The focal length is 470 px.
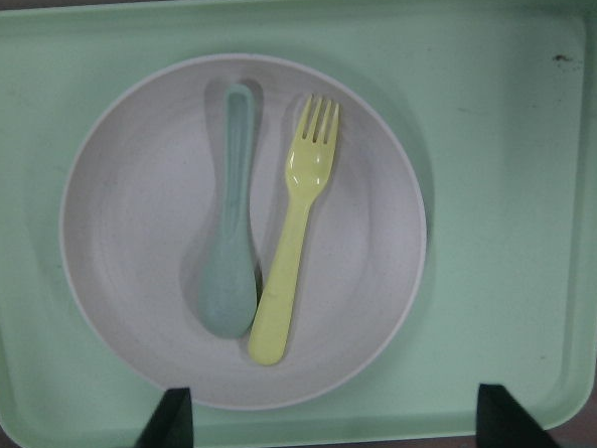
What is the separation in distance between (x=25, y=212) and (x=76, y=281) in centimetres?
5.6

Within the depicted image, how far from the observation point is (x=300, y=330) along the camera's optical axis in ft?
0.95

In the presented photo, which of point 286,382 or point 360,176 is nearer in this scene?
point 360,176

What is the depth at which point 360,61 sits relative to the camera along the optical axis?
26.1cm

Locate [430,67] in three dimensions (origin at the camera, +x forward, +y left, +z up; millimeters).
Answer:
(263, -74, 87)

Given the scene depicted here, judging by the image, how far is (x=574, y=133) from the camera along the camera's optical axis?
0.27m

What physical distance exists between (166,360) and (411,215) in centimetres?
17.3

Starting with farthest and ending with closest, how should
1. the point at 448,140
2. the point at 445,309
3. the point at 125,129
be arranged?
the point at 445,309 > the point at 448,140 > the point at 125,129

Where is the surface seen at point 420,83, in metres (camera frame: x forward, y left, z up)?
(0.264, -0.068, 0.079)

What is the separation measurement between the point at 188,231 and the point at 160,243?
0.02 metres

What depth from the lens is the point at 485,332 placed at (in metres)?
0.29

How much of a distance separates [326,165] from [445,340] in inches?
5.33

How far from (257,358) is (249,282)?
1.98 inches

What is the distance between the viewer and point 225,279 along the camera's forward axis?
0.27 m

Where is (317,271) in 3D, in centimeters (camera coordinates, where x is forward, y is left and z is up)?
(28.2, -1.2, -2.9)

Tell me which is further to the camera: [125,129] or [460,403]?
[460,403]

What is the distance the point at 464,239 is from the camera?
0.28m

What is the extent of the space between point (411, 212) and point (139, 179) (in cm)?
15.5

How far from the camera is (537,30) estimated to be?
26.0cm

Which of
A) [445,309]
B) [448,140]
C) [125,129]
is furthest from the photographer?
[445,309]

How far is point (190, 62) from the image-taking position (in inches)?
9.18

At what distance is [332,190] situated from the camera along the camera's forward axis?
0.27 meters

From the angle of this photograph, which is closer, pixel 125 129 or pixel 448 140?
pixel 125 129
